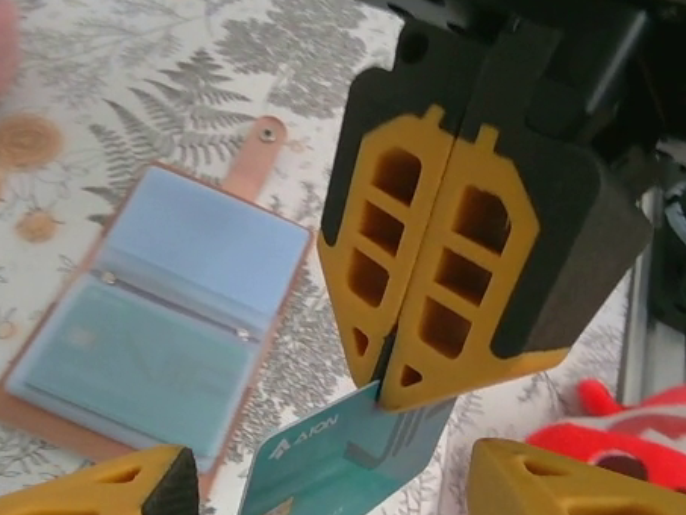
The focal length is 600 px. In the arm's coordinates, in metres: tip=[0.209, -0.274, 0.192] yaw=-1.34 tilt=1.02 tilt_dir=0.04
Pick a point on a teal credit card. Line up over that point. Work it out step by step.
Teal credit card: at (330, 468)
Where the gripper would land: (290, 502)
Gap right in the picture ≈ 0.010 m
Gap up in the picture ≈ 0.008 m
Picture right, in the arm's axes = (cos(yaw), sin(yaw)) = (cos(-1.34), sin(-1.34)) = (0.229, -0.973)
Picture up, in the arm's axes = (-sin(yaw), cos(yaw)) = (0.973, 0.229)
Move = gap right * picture right + gap up * picture up = 0.010 * (0.229, -0.973) + 0.008 * (0.973, 0.229) = (0.010, -0.008) m
Target = tip + move = (0.209, -0.274) + (0.010, -0.008) = (0.219, -0.282) m
Length of the move = sqrt(0.010^2 + (-0.008)^2) = 0.013 m
Lined up before moving (within 0.02 m)? 0.013 < 0.02, so yes
